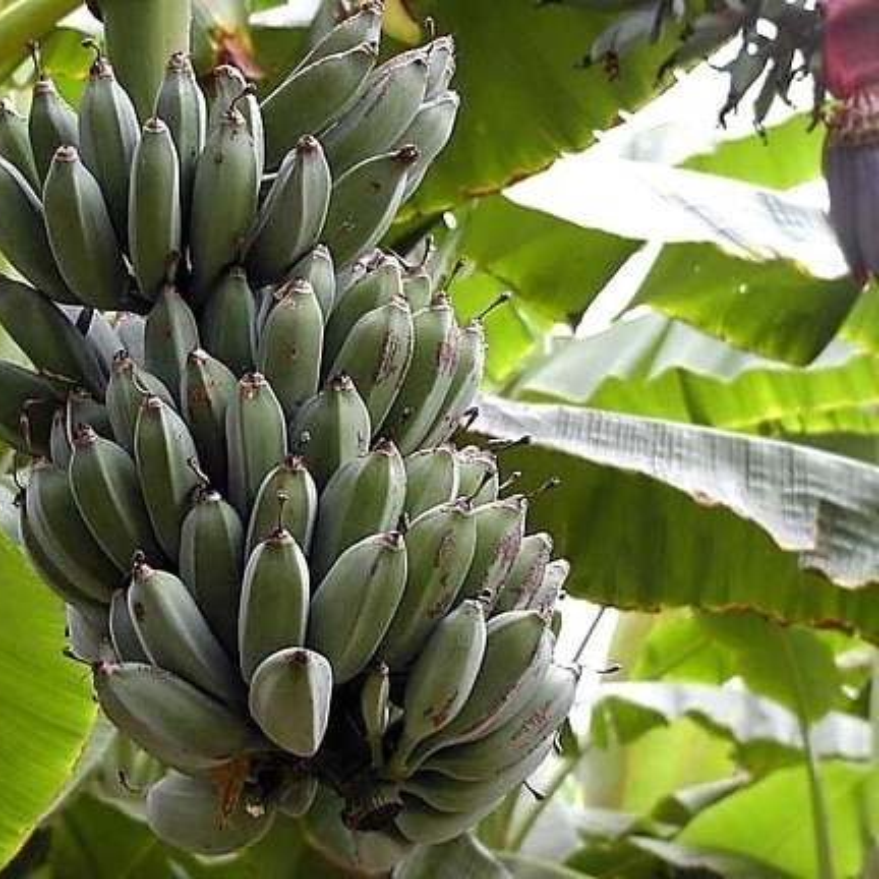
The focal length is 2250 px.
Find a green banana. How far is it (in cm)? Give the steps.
Pixel: (222, 202)
Edge pixels: (200, 304), (237, 110)
Apparent span = sqrt((237 - 200)^2 + (304 - 110)^2) = 197 px
True span ≈ 13.1 cm
Depth = focal length * true span / apparent span = 2250 * 13.1 / 197 = 149.6 cm
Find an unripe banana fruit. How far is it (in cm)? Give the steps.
Pixel: (265, 452)
Edge pixels: (173, 55), (387, 867)
Apparent span = sqrt((387 - 173)^2 + (867 - 55)^2) = 840 px
True span ≈ 55.1 cm
Depth = focal length * true span / apparent span = 2250 * 55.1 / 840 = 147.6 cm
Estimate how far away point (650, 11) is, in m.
2.232
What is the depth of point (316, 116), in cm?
157.0
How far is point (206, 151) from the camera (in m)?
1.506
